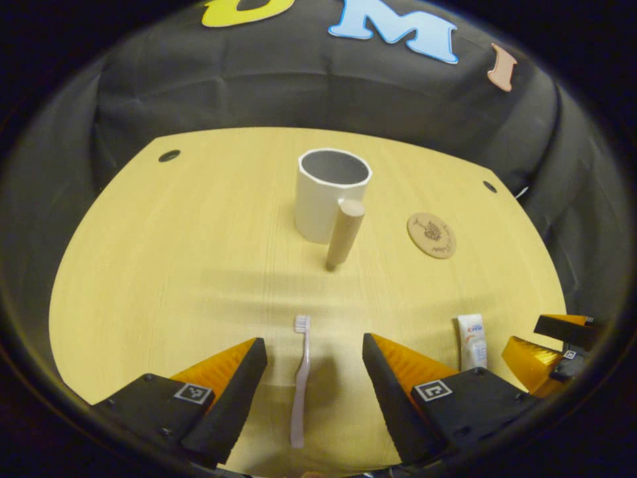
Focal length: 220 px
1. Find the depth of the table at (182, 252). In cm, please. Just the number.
24.3
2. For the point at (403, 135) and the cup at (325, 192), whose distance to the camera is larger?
point at (403, 135)
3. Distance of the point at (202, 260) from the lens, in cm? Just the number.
23.9
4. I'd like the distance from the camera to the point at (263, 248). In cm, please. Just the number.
26.0
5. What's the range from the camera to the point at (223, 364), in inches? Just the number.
3.8
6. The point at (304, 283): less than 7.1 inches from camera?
No.
